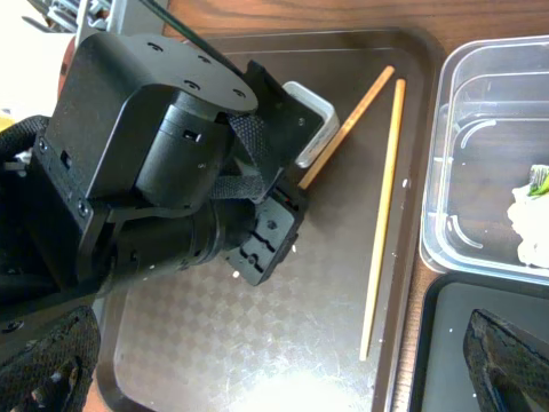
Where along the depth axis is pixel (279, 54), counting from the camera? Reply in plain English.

The range from the camera to pixel (279, 54) is 0.374 m.

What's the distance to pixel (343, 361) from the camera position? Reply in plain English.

From the viewpoint of this photo, pixel (343, 361) is 0.305 m away.

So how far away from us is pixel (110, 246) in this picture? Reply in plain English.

The distance between the lens and pixel (110, 246) is 0.153 m.

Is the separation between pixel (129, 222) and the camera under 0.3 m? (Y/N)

Y

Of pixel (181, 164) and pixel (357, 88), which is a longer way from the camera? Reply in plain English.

Between pixel (181, 164) and pixel (357, 88), the more distant from the lens is pixel (357, 88).

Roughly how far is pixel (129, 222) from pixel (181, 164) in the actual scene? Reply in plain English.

The segment joining pixel (129, 222) and pixel (181, 164) has a length of 0.040 m.

